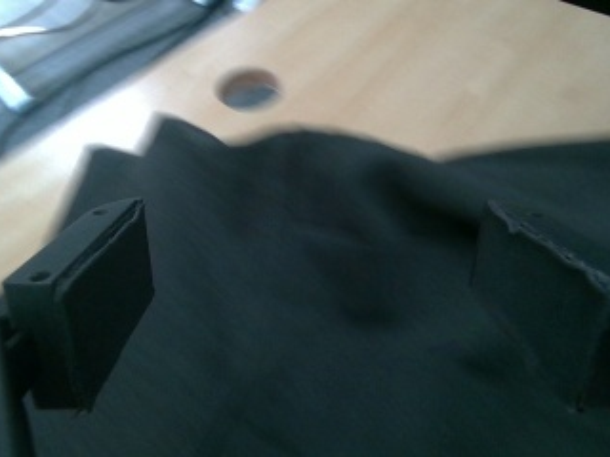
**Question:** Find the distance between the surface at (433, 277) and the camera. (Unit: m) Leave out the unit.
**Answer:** 0.225

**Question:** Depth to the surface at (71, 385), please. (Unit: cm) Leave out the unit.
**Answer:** 7.1

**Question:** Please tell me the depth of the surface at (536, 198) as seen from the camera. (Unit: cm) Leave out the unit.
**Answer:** 25.0

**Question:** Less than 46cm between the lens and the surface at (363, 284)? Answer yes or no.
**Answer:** yes

